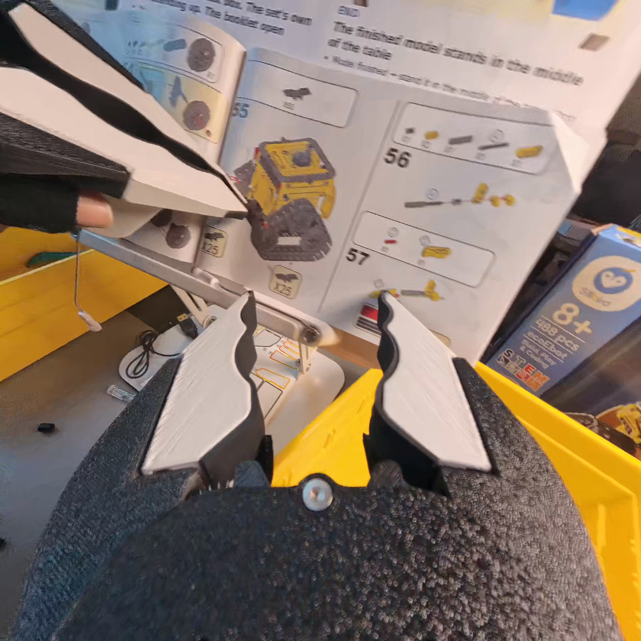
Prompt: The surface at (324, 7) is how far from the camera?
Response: Maybe 13.8 centimeters.

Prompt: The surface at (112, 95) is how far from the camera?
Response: Maybe 11.1 centimeters.

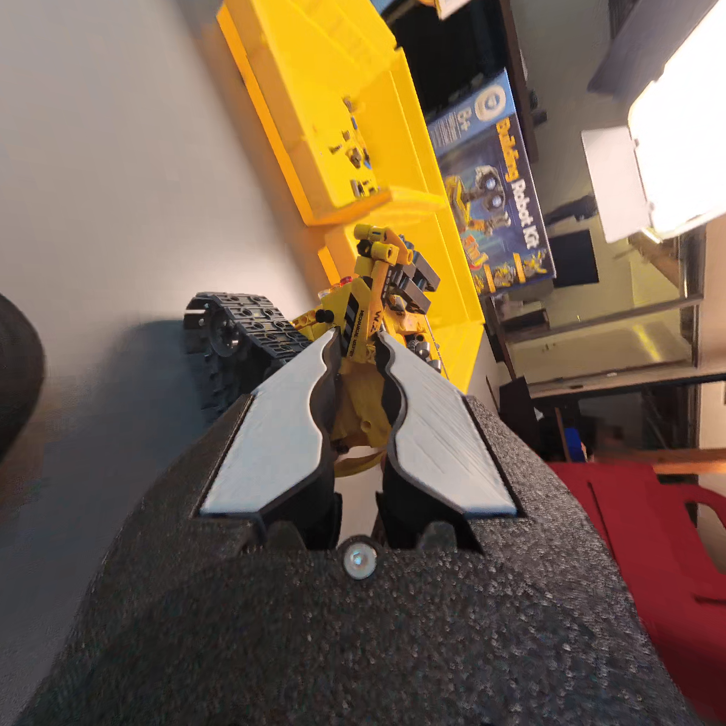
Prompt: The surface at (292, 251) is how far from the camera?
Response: Maybe 30.0 centimeters.

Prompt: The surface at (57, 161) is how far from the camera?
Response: Maybe 15.6 centimeters.

